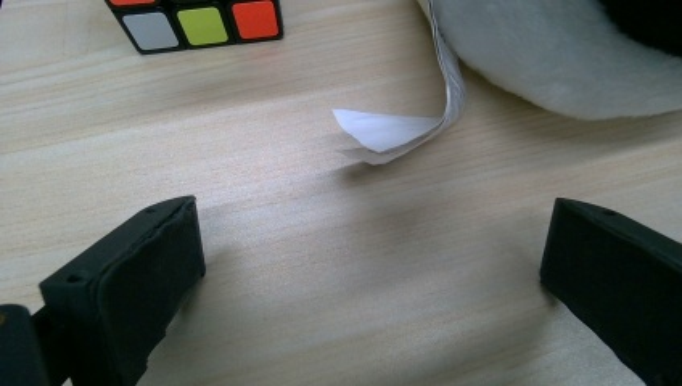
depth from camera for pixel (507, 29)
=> 8.7 centimeters.
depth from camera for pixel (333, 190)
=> 10.8 centimeters.
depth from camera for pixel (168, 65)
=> 13.1 centimeters.
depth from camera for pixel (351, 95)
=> 12.4 centimeters.
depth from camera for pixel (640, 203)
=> 10.6 centimeters.
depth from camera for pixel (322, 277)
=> 9.7 centimeters.
